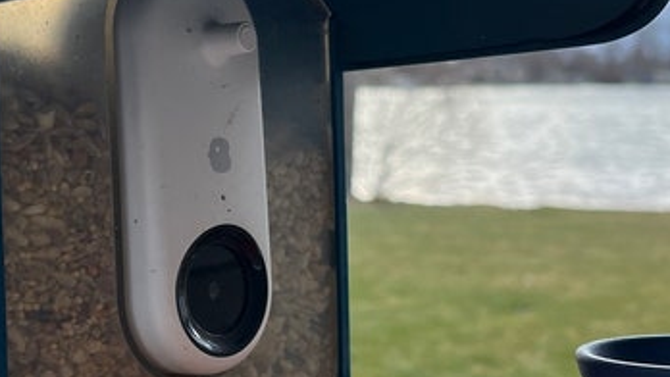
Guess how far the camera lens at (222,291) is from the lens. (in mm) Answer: 636 mm
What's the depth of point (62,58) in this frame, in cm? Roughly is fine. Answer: 60 cm
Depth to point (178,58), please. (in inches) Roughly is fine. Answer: 24 in
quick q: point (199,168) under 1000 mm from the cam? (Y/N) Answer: Y
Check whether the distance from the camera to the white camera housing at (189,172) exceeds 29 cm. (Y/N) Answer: Y
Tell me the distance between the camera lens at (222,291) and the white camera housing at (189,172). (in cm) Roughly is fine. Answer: 4 cm
